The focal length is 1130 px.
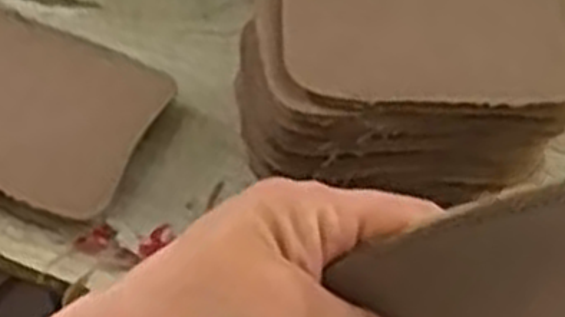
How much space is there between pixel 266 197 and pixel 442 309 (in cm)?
5.8

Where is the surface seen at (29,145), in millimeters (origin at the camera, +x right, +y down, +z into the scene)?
(-116, -6, 514)

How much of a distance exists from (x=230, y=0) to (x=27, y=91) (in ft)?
0.394

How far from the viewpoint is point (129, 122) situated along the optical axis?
1.700 ft

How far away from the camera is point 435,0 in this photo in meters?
0.473

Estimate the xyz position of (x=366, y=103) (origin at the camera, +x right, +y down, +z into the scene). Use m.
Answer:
(0.033, -0.021, 0.445)

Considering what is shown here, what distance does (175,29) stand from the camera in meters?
0.576

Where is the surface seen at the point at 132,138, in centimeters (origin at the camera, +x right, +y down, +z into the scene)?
(-6.8, -0.9, 51.4)

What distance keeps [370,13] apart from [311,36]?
0.027 meters

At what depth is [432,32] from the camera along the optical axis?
1.515ft

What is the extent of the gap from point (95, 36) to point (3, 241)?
127mm

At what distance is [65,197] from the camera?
0.502m

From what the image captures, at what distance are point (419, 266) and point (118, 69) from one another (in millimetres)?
268

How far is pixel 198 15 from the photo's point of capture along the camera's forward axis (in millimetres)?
582

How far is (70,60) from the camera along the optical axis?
547 millimetres

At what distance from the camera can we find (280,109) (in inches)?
17.70

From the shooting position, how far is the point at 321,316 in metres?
0.298
